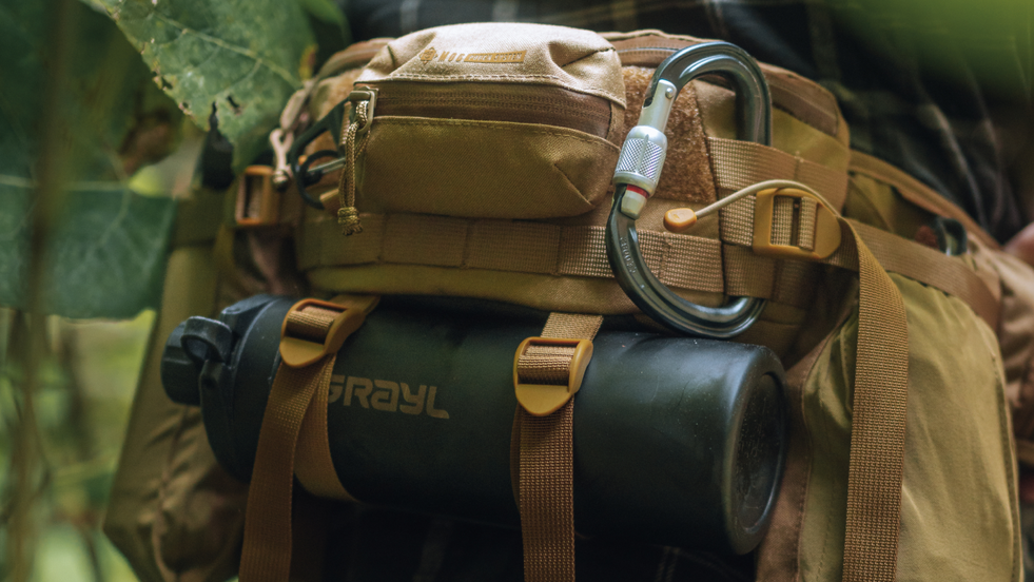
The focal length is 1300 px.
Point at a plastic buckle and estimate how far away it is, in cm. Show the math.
Location: (333, 333)
Edges: (280, 354), (376, 296)
Span in pixels = √((376 - 280)² + (354 - 296)²) = 112 px
Actual span ≈ 4.4 cm
Distance from the camera = focal length · actual span / span in pixels = 1300 · 4.4 / 112 = 51.1 cm
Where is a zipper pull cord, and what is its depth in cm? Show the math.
Location: (350, 171)
Edges: (345, 236), (359, 101)
Span in pixels = √((359 - 345)² + (236 - 101)²) = 136 px
Actual span ≈ 5.2 cm
Distance from the camera = focal length · actual span / span in pixels = 1300 · 5.2 / 136 = 49.7 cm
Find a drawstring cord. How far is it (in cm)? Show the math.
Location: (755, 187)
Edges: (664, 219), (813, 187)
Span in pixels = √((813 - 664)² + (219 - 187)²) = 152 px
Actual span ≈ 5.7 cm
Distance from the camera = focal length · actual span / span in pixels = 1300 · 5.7 / 152 = 48.8 cm
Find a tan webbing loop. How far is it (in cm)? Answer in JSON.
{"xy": [872, 543], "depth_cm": 48.2}
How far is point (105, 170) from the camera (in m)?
0.617
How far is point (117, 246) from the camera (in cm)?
61.0
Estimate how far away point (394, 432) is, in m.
0.495
